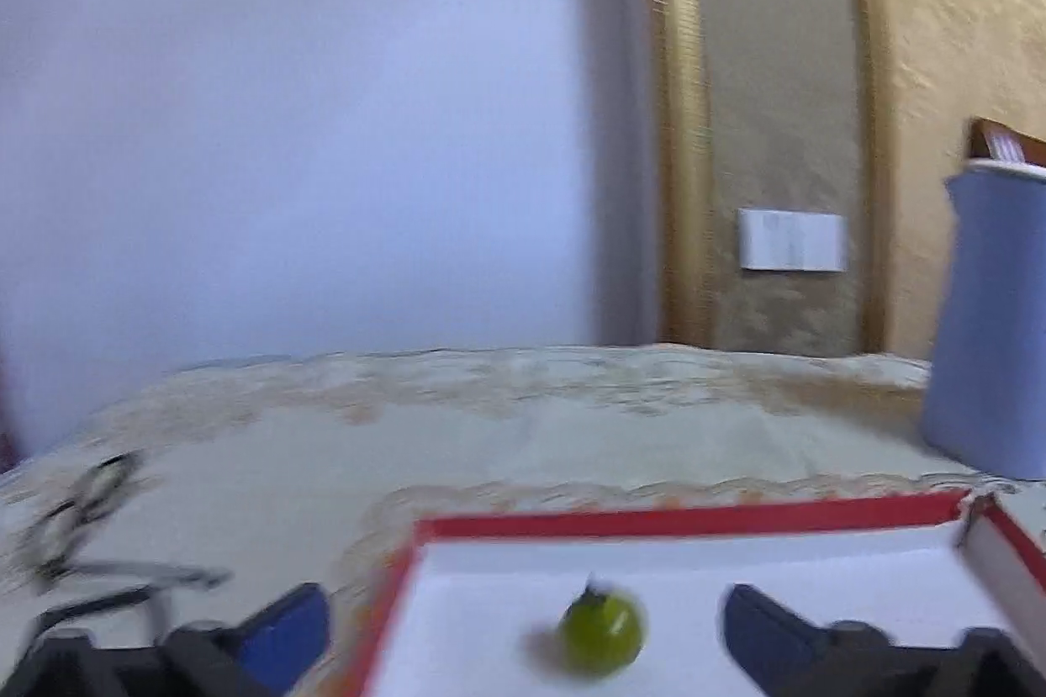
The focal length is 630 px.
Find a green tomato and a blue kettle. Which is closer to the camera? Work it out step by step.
Green tomato: at (603, 625), depth ~ 23.5 cm
Blue kettle: at (1014, 389), depth ~ 35.2 cm
Compare the depths: 23.5 < 35.2
Closer to the camera: green tomato
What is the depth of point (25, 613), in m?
0.279
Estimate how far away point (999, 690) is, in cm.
6.6
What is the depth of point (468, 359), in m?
0.667
